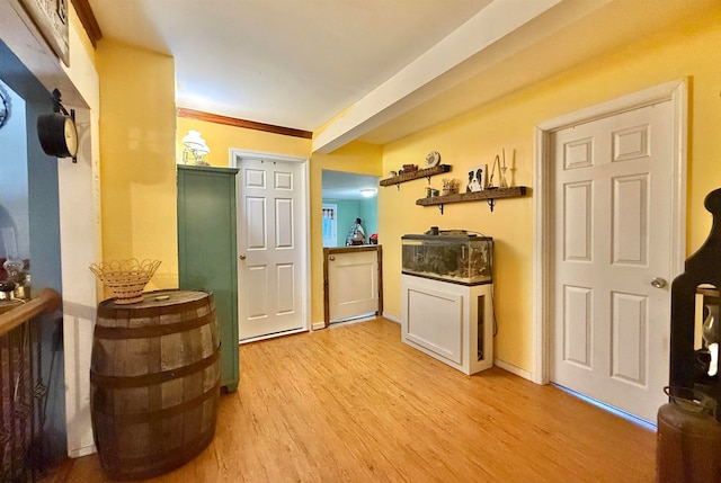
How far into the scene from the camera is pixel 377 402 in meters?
2.02

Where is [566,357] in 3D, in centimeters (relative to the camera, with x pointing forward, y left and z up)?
(219, -148, -84)

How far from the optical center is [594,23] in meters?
1.53

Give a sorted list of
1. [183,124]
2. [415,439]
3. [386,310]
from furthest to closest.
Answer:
[386,310], [183,124], [415,439]

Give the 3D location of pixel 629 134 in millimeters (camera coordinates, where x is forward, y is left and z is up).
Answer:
(1826, -1616, 644)

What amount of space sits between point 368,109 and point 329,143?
750 mm

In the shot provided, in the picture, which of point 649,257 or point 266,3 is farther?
point 649,257

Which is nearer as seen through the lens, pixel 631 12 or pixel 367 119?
pixel 631 12

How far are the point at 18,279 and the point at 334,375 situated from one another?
1.93m

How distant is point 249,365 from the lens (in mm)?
2594

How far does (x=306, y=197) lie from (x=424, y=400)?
7.50 ft

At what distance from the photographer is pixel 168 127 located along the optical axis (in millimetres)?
1857

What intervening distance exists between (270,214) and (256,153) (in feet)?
2.08

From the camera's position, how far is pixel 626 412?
1.87m

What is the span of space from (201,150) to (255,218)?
924 mm

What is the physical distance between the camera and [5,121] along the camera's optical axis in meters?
1.55

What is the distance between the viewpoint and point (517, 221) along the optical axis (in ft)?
7.84

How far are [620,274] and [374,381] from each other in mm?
1789

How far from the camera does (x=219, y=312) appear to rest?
2.08 meters

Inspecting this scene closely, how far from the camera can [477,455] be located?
1539 millimetres

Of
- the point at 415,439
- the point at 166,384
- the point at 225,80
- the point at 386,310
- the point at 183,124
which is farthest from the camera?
the point at 386,310

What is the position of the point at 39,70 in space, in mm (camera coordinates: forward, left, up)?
(1195, 1262, 674)

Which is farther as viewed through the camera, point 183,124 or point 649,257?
point 183,124
